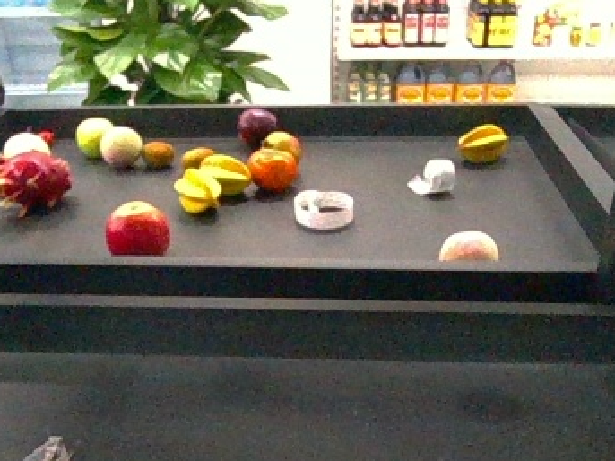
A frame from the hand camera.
<question>If you measured from the camera, would the spot at pixel 158,225 or the spot at pixel 474,133 be closer?
a: the spot at pixel 158,225
b: the spot at pixel 474,133</question>
<answer>a</answer>
<question>Less than 1100 mm between the lens and the spot at pixel 522,363?
a: Yes
b: No</question>
<answer>a</answer>
<question>More than 1000 mm between the camera and the spot at pixel 352,409?
a: No
b: Yes</question>
<answer>a</answer>
<question>Guess how far the spot at pixel 185,164 is from the lens.
a: 1361 mm
b: 2367 mm
c: 450 mm
d: 783 mm</question>
<answer>a</answer>
